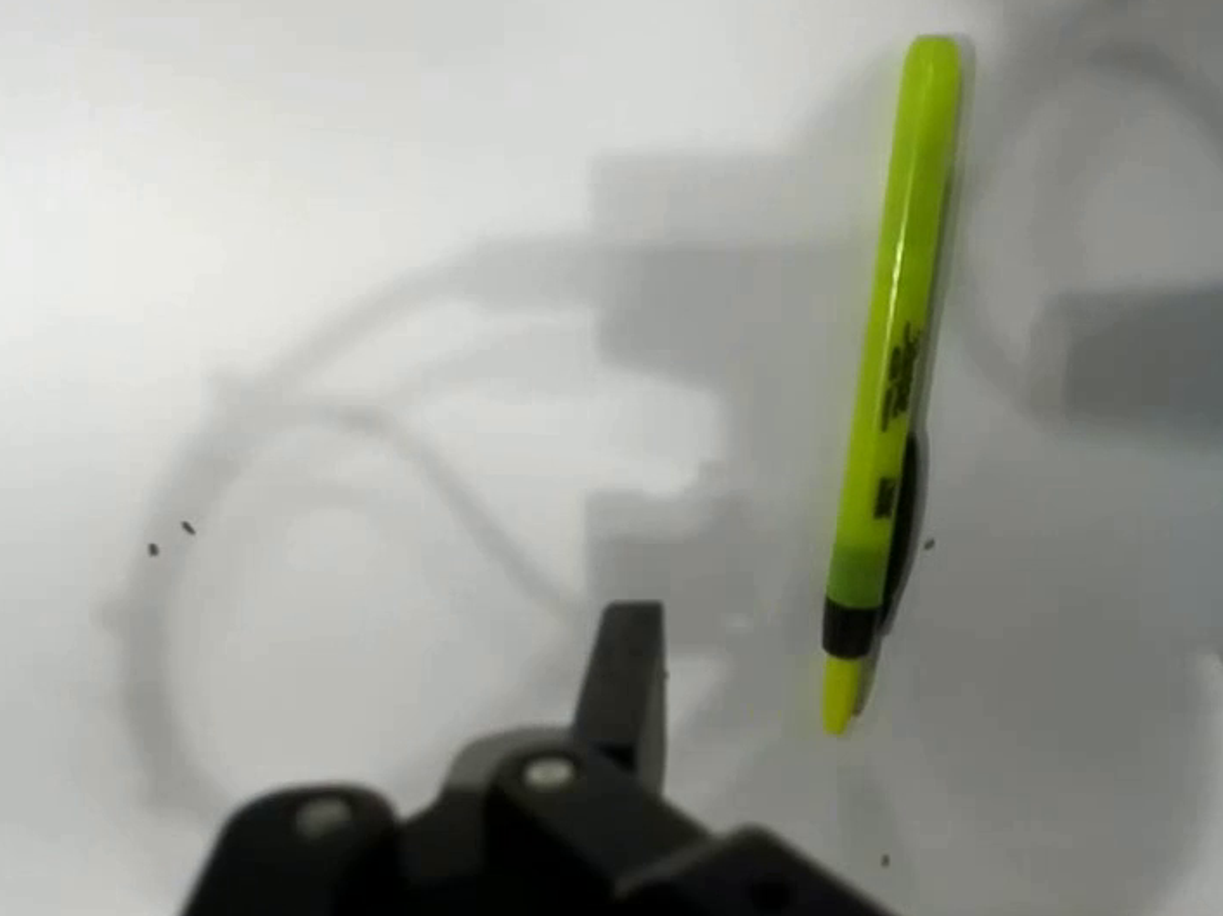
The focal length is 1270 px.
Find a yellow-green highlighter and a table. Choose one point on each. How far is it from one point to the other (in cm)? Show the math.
Yellow-green highlighter: pixel (894, 328), depth: about 26.4 cm
Table: pixel (215, 227), depth: about 26.7 cm
Offset across the image: about 14.4 cm
Depth offset = 26.7 - 26.4 = 0.3 cm
Distance = sqrt(offset across the image^2 + depth offset^2) = sqrt(14.4^2 + 0.3^2) = 14.4 cm
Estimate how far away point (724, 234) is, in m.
0.270
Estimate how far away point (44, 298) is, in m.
0.271
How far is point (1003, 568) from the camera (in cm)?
29.5
